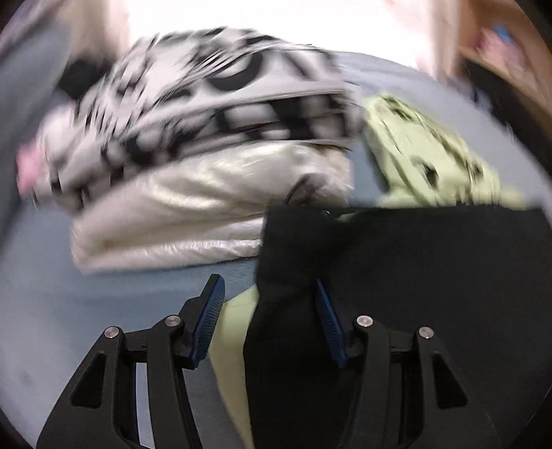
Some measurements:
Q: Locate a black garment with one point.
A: (399,296)
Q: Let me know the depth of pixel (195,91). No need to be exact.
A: 11 cm
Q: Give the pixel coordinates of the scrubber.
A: There isn't a scrubber in this view.
